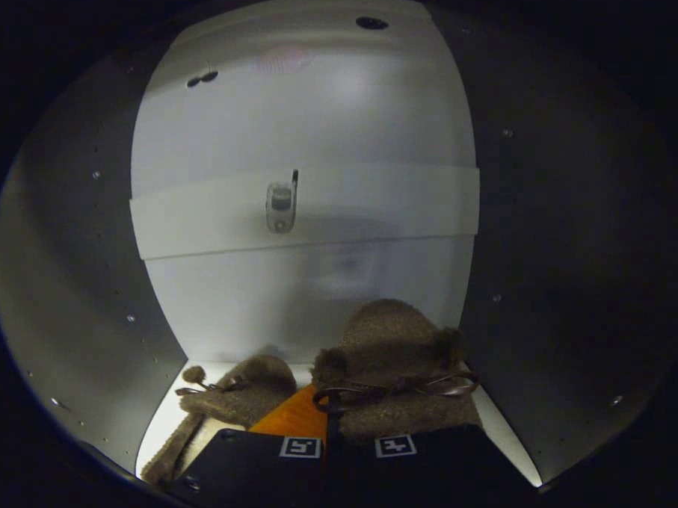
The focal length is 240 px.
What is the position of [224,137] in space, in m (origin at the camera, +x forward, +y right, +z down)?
(0.161, -0.092, -0.108)

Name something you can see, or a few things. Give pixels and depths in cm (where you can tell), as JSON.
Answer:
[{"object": "shoe cabinet", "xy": [307, 123], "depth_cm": 16.3}, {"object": "cabinet floor", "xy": [164, 423]}]

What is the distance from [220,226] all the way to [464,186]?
0.680 feet

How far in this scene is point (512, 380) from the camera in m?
0.131

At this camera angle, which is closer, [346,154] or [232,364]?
[346,154]

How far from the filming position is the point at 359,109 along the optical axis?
0.161 metres

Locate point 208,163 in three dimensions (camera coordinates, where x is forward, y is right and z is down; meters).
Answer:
(0.167, -0.106, -0.085)

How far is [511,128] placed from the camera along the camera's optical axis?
120 millimetres

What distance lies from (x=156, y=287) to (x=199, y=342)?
0.086 m

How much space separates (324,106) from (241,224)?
0.415ft

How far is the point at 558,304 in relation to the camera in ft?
0.329

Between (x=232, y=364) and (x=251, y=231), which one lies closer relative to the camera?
(x=251, y=231)

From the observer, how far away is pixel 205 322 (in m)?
0.220

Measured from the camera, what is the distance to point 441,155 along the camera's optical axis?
17.5 cm

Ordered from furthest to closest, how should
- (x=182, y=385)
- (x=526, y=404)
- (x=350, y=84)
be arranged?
(x=182, y=385), (x=350, y=84), (x=526, y=404)

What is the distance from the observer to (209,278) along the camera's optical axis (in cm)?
20.2

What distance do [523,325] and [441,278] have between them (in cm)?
9.3

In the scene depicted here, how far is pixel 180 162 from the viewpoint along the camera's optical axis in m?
0.164
